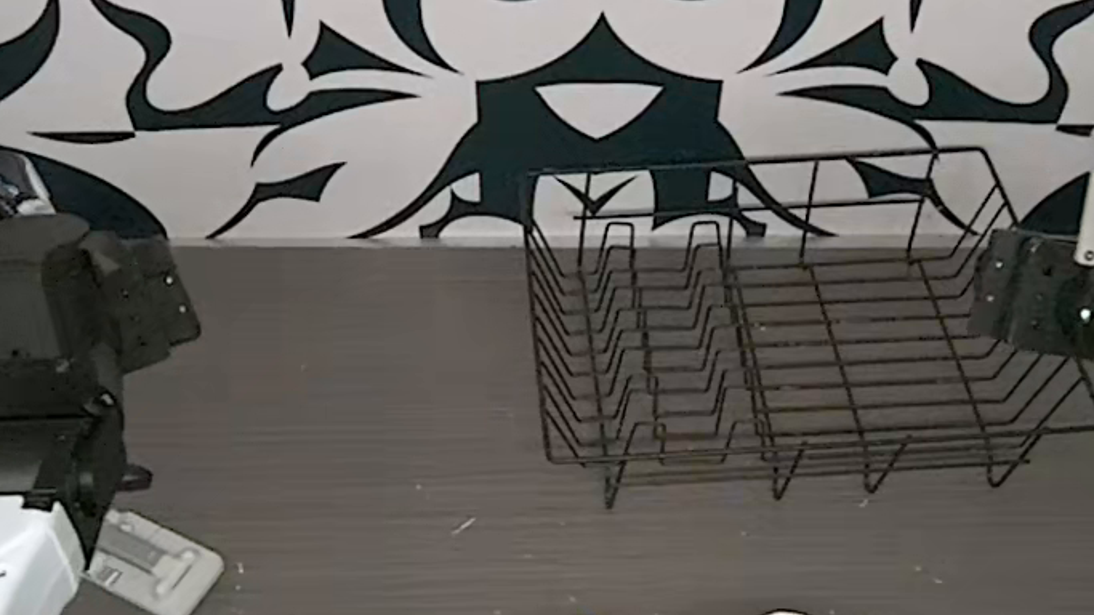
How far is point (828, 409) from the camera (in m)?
1.088
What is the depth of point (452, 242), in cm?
127.9
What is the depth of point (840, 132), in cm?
117.8
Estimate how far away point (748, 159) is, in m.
1.203
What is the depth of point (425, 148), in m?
1.185
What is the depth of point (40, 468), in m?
0.556
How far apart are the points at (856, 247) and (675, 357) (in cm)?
26.4
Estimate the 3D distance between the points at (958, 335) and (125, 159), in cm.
82.2
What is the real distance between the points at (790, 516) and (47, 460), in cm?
64.8
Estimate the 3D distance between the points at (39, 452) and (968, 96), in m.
0.926
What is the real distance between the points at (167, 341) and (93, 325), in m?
0.119
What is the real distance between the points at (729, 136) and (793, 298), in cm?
17.1
